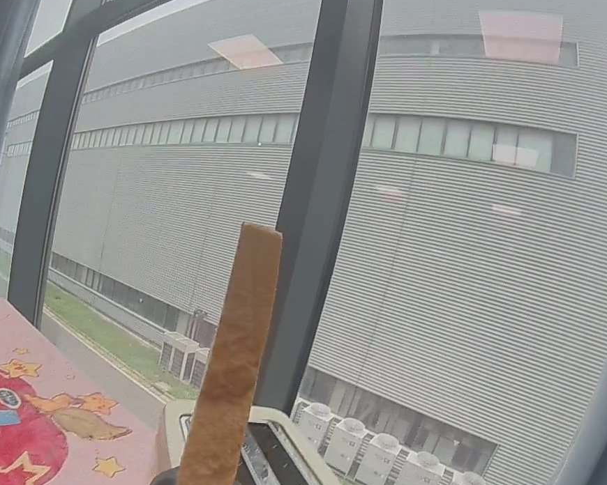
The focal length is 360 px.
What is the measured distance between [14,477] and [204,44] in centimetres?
123.9

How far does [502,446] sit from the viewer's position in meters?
0.577

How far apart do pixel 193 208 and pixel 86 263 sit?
644 millimetres

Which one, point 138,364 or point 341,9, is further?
point 138,364

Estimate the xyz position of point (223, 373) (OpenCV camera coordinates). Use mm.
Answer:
(-18, 31, 80)

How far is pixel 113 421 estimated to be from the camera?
46.4cm

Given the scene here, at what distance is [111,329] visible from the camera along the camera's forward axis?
113.2 centimetres

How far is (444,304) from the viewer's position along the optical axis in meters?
0.678

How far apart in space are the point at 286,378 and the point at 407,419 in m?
0.270

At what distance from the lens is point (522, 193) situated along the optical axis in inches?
25.23

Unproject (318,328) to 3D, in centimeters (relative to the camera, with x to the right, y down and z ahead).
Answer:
(3.6, 18.6, 78.9)

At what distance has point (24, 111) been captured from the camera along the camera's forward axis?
5.826ft

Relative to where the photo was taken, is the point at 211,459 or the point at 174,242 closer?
the point at 211,459

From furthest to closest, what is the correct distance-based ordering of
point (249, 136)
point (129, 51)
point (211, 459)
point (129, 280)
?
point (129, 51)
point (129, 280)
point (249, 136)
point (211, 459)

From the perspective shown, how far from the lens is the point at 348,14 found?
780mm

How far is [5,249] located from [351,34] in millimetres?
2060

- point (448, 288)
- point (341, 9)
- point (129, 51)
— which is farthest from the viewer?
point (129, 51)

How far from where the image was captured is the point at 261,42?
0.971 meters

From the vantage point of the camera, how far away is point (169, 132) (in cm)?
111.6

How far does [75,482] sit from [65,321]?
1262 mm

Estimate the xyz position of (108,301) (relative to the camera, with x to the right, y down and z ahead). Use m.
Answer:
(-0.696, 0.205, 1.165)

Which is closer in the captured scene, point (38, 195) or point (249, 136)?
point (249, 136)

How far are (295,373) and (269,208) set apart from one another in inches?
15.56
